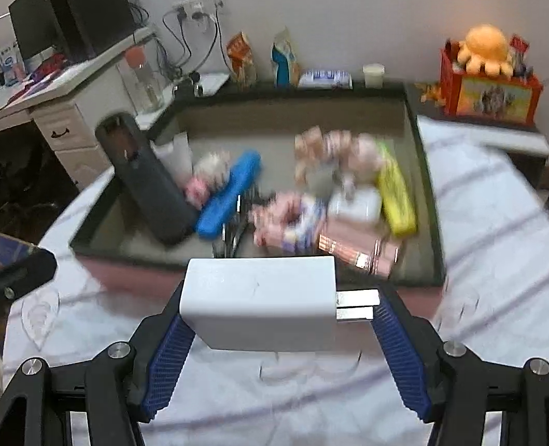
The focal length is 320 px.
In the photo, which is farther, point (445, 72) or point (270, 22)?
point (270, 22)

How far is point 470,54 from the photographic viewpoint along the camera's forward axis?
2.434 feet

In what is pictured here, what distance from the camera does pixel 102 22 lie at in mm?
890

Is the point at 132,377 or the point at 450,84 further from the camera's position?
the point at 450,84

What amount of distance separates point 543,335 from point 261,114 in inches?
14.17

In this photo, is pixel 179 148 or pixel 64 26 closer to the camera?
pixel 179 148

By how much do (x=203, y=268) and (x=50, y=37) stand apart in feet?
5.474

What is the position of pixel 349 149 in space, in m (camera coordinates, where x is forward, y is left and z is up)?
(0.244, -0.059, 0.058)

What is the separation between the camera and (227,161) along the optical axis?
29.3 cm

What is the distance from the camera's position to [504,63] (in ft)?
2.287

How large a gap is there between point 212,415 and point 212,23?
1.263 metres

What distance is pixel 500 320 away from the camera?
0.180m

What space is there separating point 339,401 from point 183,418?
10.4 cm

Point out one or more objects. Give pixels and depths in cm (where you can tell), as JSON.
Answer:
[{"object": "blue oblong case", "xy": [230, 193], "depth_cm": 29.2}, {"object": "dark monitor", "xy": [31, 27]}, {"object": "white rectangular plastic charger block", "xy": [259, 302], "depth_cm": 9.4}, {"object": "copper-coloured cylinder", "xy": [357, 250], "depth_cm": 19.3}, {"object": "orange plush toy", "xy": [487, 48], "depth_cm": 68.2}, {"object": "long black case", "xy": [150, 183], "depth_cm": 27.9}]

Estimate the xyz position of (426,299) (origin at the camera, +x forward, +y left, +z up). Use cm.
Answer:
(17.2, -9.0, -4.7)

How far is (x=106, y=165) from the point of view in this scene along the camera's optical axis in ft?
3.428

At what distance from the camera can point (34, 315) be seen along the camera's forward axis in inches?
9.90

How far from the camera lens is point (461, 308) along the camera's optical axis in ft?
0.640
